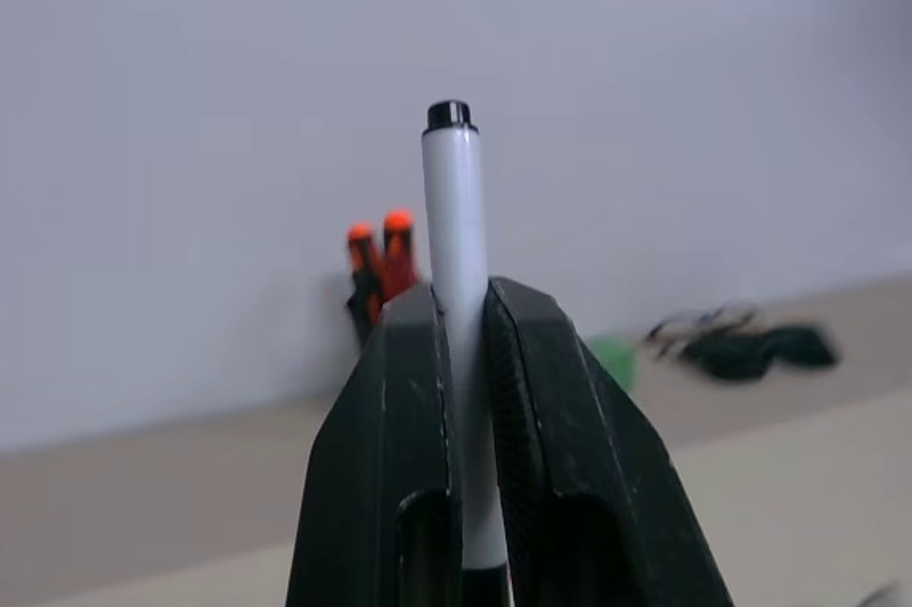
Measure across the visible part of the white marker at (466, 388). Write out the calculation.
Real size ≈ 6.8 cm
Edges: (448, 101), (478, 570)
Size in the image = sqrt((478 - 448)^2 + (570 - 101)^2) = 470 px
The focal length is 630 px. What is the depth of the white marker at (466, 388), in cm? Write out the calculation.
Depth = focal length * real size / size in the image = 630 * 6.8 / 470 = 9.1 cm
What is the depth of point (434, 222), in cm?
9.5
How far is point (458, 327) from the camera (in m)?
0.09
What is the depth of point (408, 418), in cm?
6.4
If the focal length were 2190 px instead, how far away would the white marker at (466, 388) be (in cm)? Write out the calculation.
Depth = focal length * real size / size in the image = 2190 * 6.8 / 470 = 31.7 cm
